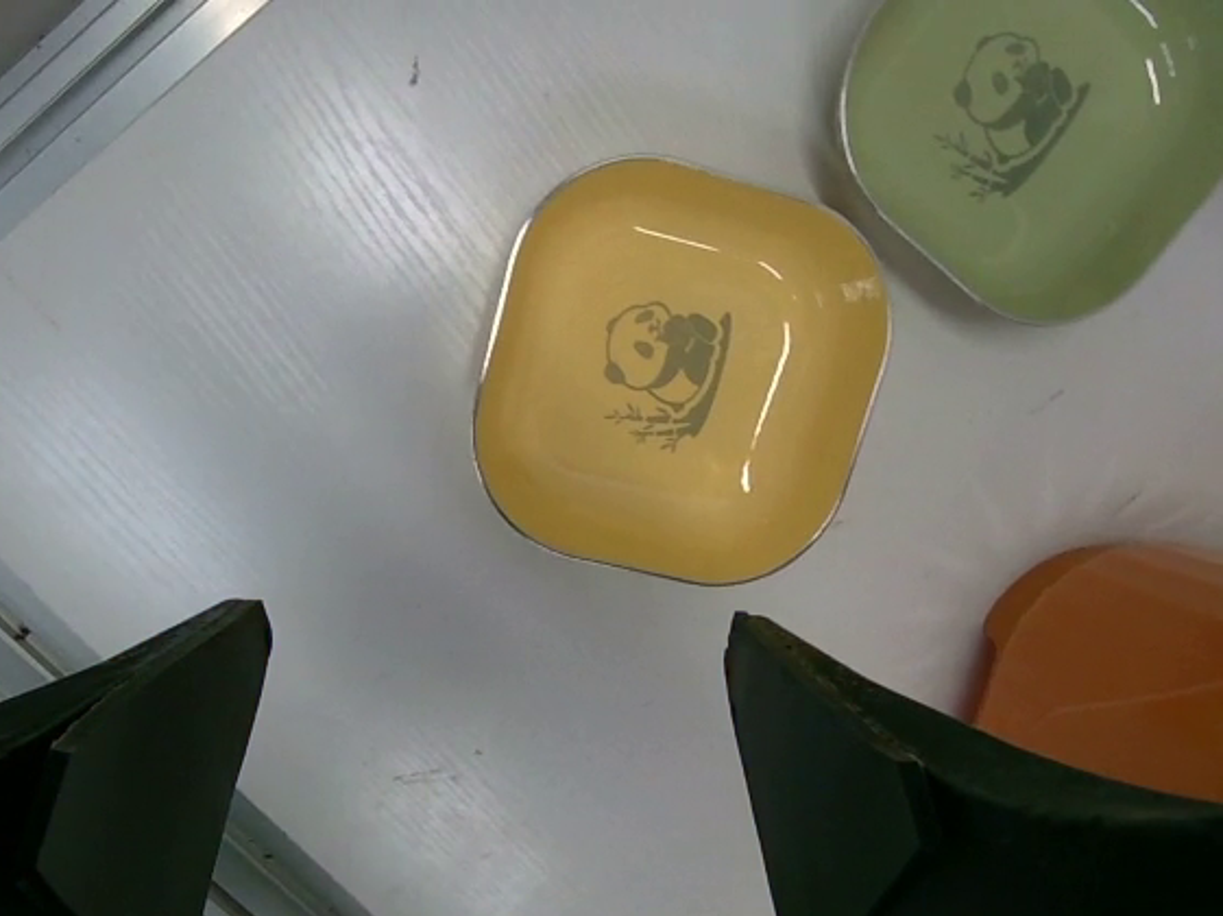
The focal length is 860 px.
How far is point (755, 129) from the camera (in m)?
0.318
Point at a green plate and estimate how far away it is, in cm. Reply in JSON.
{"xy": [1036, 140], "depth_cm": 32.9}
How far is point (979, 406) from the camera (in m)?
0.355
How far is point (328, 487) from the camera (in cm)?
33.5
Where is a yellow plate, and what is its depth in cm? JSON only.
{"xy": [687, 354], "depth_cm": 33.4}
